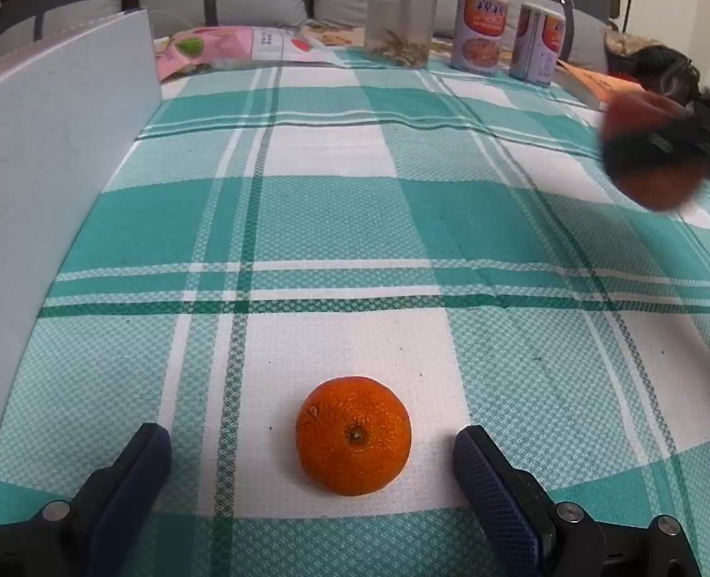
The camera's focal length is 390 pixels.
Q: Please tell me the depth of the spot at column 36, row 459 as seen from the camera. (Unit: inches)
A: I'd say 3.6 in.
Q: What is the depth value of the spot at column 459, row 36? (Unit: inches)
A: Its depth is about 16.3 in.
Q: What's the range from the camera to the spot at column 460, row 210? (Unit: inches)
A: Close to 8.0 in.
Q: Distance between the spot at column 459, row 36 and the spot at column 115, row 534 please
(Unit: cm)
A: Roughly 54.9 cm.
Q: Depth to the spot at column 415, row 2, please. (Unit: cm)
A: It's about 36.2 cm away.
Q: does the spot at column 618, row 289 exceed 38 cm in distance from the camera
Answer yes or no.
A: no
